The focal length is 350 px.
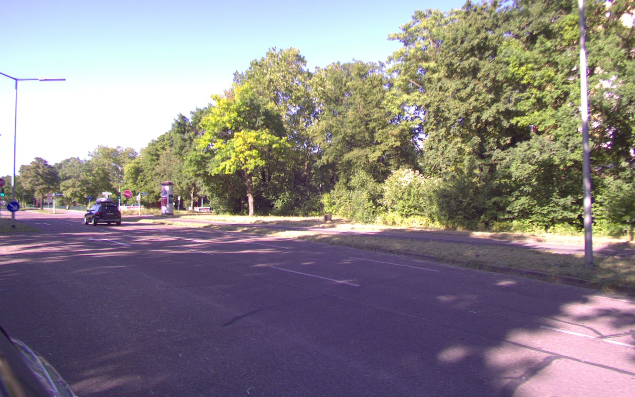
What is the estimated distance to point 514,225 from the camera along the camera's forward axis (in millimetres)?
16934

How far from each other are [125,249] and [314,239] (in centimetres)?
748

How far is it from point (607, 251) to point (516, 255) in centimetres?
368

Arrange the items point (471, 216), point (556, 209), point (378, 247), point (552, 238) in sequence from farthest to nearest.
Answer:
point (471, 216) > point (556, 209) > point (552, 238) > point (378, 247)

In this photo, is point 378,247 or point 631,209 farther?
point 631,209

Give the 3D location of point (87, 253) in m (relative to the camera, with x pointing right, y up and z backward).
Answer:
(-7.23, -1.67, -10.91)

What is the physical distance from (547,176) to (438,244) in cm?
706

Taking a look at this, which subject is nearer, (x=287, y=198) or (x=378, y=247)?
(x=378, y=247)

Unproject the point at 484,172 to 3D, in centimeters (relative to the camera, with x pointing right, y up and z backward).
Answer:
(935, 145, -1940)

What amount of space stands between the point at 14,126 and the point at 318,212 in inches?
922

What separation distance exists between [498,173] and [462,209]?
2366 mm

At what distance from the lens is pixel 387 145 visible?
31.3 m

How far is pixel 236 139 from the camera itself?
32912 mm

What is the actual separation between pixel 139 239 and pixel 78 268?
857 cm

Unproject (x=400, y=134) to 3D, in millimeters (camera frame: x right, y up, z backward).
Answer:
(6974, 5236, -29197)

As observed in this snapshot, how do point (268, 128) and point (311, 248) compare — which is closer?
point (311, 248)

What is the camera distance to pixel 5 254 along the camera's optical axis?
417 inches

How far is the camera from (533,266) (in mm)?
8549

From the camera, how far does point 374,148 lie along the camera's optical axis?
104ft

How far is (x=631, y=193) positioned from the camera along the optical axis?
1362 centimetres

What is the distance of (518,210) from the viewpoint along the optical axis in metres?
17.7

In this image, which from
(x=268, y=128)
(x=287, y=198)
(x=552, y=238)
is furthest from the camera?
(x=287, y=198)

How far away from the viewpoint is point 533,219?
16118 mm
